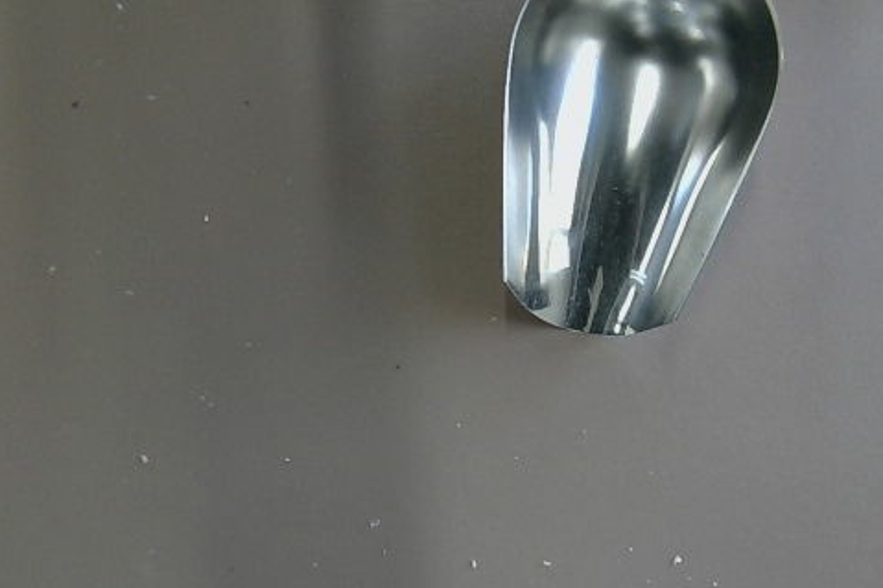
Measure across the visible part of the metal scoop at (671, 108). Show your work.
True size ≈ 9.3 cm
Edges: (507, 105), (767, 111)
Apparent size = √((767 − 507)² + (111 − 105)²) = 260 px
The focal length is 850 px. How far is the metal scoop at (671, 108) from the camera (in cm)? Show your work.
Distance from the camera = focal length × true size ÷ apparent size = 850 × 9.3 ÷ 260 = 30.4 cm
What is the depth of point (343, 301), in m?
0.340
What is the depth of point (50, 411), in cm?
33.9
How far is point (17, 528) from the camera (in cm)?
33.8
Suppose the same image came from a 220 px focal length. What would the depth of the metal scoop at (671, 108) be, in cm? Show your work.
Distance from the camera = focal length × true size ÷ apparent size = 220 × 9.3 ÷ 260 = 7.9 cm
